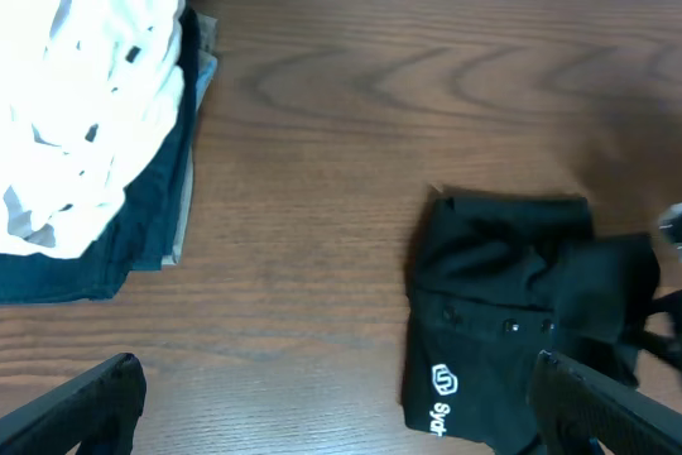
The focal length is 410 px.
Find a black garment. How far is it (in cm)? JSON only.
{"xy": [524, 288], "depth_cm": 35.7}
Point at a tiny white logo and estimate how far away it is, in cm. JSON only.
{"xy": [445, 381], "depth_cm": 35.3}
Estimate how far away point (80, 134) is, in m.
0.244
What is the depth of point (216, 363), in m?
0.349
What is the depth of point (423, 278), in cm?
36.6
